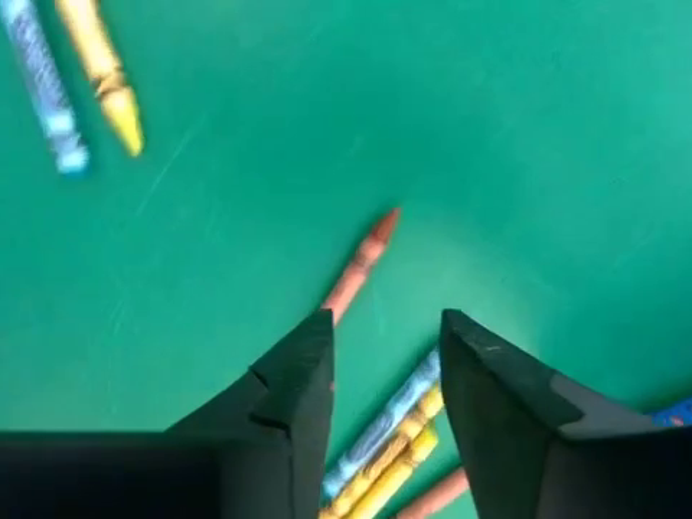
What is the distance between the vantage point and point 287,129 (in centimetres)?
15.7

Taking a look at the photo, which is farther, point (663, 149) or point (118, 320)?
point (118, 320)

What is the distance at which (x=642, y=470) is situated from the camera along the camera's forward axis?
45mm

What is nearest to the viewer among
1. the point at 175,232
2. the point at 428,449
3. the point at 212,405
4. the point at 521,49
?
the point at 212,405

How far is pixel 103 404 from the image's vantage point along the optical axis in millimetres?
192

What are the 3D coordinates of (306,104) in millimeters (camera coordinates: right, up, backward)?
(-13, 51, -155)

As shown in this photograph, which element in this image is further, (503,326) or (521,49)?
(503,326)

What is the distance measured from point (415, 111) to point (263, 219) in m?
0.06

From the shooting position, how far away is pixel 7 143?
16.0 cm

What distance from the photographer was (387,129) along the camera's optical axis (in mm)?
157

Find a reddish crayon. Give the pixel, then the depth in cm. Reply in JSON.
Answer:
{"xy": [358, 270], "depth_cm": 16.6}

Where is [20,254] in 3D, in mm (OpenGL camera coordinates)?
(-119, 2, -172)

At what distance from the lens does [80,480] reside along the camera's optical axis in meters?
0.03

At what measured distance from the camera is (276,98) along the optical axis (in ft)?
0.51

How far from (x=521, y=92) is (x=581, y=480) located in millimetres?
130

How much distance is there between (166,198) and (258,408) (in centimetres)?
12.1

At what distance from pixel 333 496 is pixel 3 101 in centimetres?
19.2

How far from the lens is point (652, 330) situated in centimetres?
17.8
